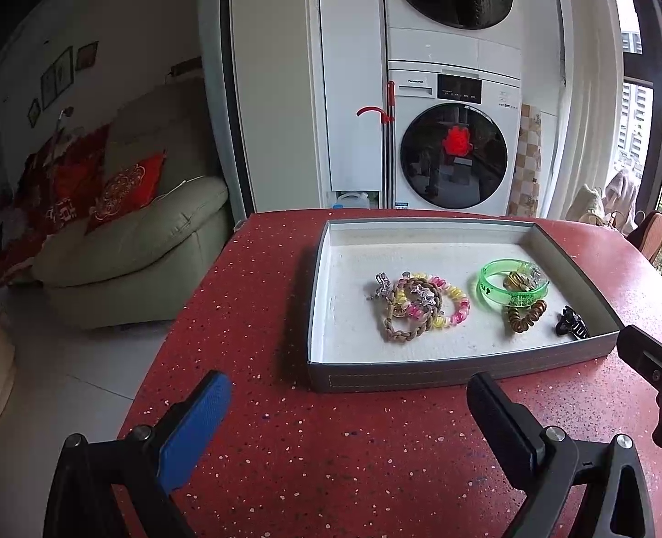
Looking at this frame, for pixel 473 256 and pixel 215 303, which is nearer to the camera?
pixel 215 303

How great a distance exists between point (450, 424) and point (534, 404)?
0.242 feet

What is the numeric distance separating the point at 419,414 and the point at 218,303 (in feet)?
0.755

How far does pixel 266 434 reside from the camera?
16.9 centimetres

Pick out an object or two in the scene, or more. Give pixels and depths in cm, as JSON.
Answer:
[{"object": "red speckled tabletop", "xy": [299, 437], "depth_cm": 16.6}, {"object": "shallow grey rectangular tray", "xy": [460, 376], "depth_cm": 17.5}]

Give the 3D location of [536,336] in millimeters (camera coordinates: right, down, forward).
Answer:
(188, 59, 204)

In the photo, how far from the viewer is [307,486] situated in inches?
5.35

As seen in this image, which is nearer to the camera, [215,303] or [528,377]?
[528,377]

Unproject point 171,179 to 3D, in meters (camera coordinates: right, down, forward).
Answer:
(-0.744, -0.428, 1.127)

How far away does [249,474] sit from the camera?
14.4 centimetres

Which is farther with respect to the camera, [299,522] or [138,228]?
[138,228]

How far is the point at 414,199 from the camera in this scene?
1237 millimetres

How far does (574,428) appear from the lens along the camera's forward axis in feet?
0.418

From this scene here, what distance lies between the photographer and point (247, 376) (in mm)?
213

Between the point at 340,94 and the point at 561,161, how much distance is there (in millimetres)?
1035

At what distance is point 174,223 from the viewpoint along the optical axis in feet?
2.402

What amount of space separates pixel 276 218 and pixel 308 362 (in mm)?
330

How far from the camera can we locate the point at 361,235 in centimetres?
35.1
